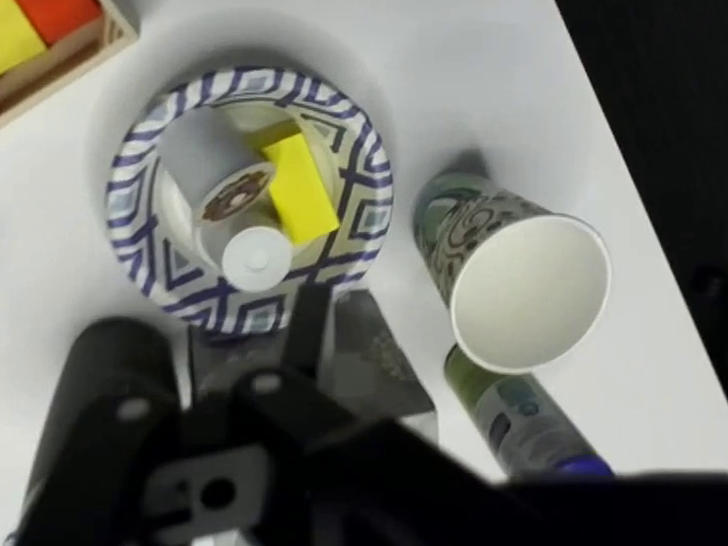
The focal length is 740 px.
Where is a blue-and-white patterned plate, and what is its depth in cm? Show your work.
Pixel: (261, 95)
Edge pixels: (127, 269), (368, 118)
Size in pixels = sqrt((368 - 127)^2 + (269 - 118)^2) = 284 px
Actual size: about 14.8 cm
Depth = focal length * actual size / size in pixels = 740 * 14.8 / 284 = 38.6 cm
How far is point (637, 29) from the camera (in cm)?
139.5
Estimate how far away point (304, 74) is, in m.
0.376
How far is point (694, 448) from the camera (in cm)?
61.7
